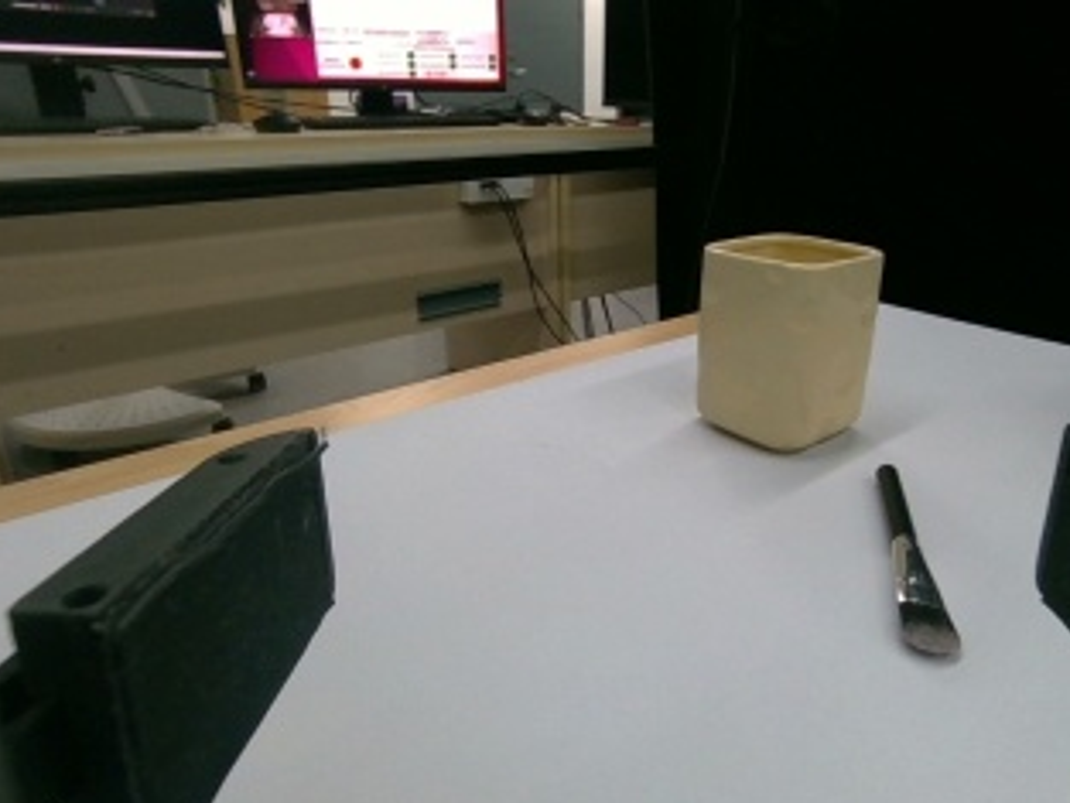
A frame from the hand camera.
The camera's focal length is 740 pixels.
The Euclidean distance from the cup at column 791, row 281 to the slim black pen at column 931, row 633 measures 7 inches.
Width-wise, the cup comes in at 4 inches.
Between the slim black pen and the cup, the nearer to the camera turns out to be the slim black pen.
